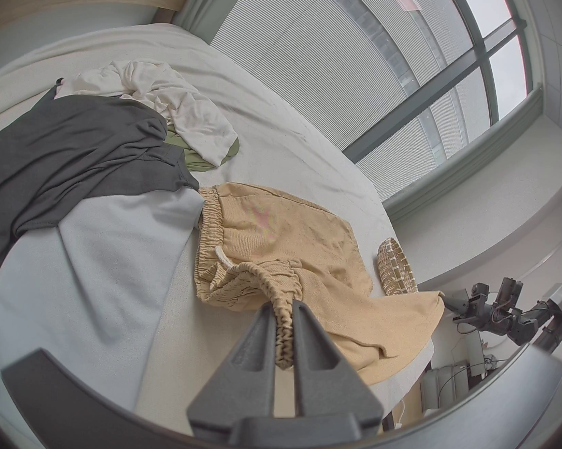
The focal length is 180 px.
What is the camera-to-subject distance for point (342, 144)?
1361 mm

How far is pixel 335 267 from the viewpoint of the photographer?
319 millimetres

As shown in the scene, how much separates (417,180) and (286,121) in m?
1.54

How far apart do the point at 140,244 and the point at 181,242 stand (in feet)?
0.17

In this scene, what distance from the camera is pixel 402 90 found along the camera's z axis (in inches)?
37.60

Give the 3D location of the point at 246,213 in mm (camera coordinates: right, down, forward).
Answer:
(-52, -16, 266)

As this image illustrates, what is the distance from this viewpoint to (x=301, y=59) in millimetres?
835

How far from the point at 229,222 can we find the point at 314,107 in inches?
48.73

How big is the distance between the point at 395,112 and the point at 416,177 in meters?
0.75

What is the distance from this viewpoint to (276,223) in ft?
1.00

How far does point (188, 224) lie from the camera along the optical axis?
0.683 ft

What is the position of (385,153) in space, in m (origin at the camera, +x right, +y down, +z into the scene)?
(0.894, -0.593, 1.306)

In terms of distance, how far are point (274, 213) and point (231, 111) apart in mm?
335

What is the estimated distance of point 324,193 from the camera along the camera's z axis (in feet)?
1.84

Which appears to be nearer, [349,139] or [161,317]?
[161,317]

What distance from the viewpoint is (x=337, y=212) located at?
565mm

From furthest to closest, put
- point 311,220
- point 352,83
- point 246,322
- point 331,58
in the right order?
point 352,83 > point 331,58 > point 311,220 > point 246,322

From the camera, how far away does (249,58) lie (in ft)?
2.64

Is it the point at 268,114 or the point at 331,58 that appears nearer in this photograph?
the point at 268,114

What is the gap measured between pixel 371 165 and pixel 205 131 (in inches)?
58.78

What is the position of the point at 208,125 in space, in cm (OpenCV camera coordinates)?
(-14.2, -19.0, 29.6)

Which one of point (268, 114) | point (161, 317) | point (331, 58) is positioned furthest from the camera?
point (331, 58)

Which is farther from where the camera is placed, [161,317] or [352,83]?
[352,83]
